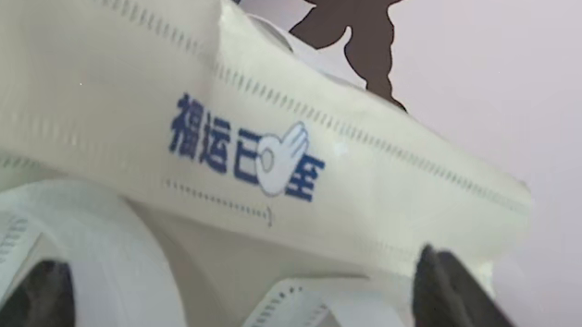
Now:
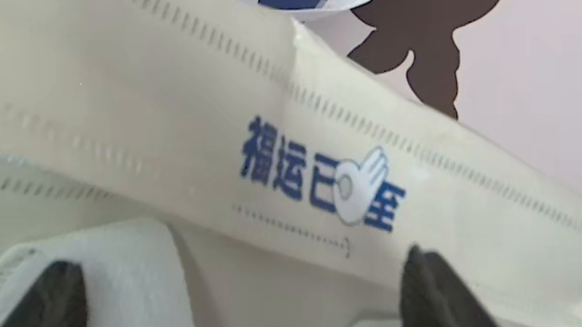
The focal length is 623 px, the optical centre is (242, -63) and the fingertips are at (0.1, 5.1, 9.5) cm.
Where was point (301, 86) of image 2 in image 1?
[226, 66]
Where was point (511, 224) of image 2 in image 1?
[425, 193]
